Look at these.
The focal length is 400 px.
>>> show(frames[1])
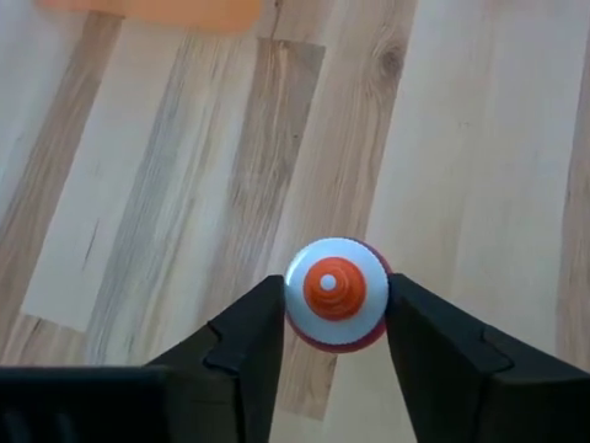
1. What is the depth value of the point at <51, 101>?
245 millimetres
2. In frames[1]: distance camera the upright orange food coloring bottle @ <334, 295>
97 millimetres
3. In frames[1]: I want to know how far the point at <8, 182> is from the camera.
238 millimetres
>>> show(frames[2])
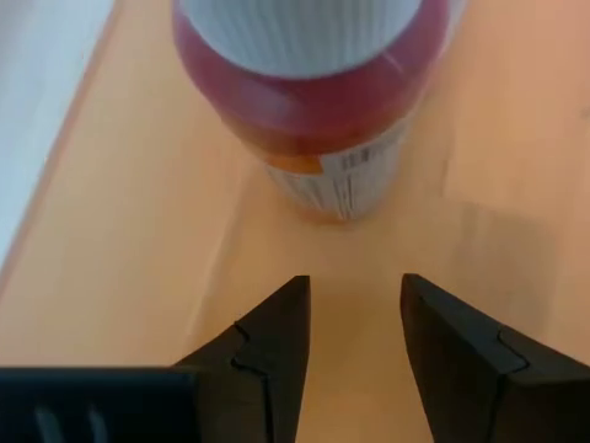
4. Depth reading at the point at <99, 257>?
128 millimetres
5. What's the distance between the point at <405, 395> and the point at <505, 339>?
53 millimetres
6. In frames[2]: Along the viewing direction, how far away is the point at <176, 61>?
134 millimetres
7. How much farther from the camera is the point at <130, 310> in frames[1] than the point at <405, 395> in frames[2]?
98 millimetres
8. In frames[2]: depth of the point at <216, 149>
128 millimetres
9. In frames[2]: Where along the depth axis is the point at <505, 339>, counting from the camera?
66 millimetres
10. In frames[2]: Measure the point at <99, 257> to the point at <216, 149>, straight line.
50 millimetres
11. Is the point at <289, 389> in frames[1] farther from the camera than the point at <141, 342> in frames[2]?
Yes
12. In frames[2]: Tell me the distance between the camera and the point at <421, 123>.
120 millimetres
